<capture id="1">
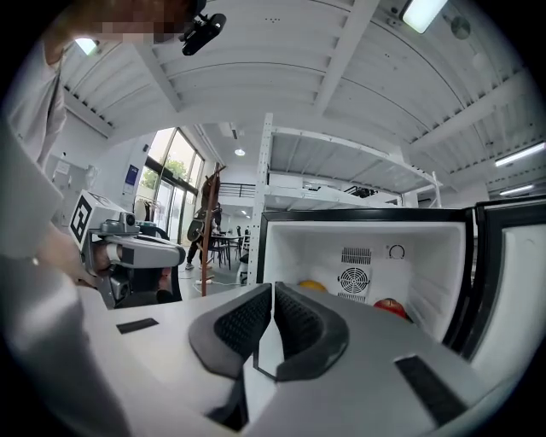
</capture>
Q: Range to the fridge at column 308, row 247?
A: approx. 1.4 feet
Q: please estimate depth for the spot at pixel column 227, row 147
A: approx. 16.9 feet
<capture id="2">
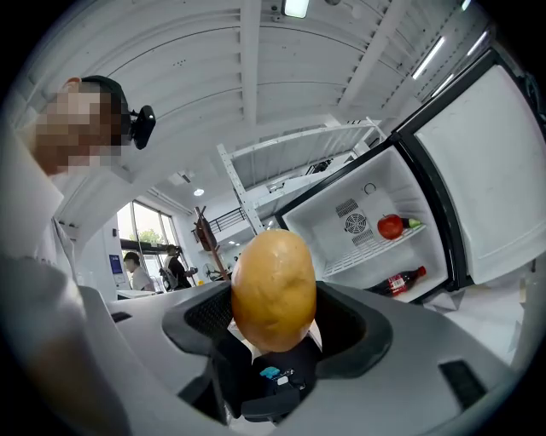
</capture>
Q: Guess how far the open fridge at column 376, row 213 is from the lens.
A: approx. 1.4 feet
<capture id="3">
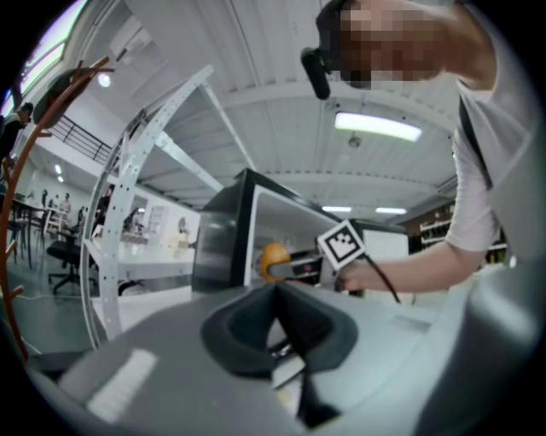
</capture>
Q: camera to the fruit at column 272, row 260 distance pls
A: approx. 0.9 feet
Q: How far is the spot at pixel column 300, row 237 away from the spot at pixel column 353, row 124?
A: approx. 4.9 feet
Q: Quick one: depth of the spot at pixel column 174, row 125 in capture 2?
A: approx. 3.6 feet
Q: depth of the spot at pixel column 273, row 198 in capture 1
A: approx. 2.5 feet
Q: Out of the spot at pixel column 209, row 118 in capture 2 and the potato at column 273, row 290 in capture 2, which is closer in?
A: the potato at column 273, row 290 in capture 2
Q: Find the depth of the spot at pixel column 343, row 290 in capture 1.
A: approx. 1.1 feet
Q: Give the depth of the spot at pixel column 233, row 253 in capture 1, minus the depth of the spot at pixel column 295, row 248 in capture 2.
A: 13.9 feet
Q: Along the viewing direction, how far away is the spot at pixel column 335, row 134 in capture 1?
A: approx. 4.8 feet
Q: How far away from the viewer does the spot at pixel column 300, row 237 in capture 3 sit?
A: approx. 1.8 feet
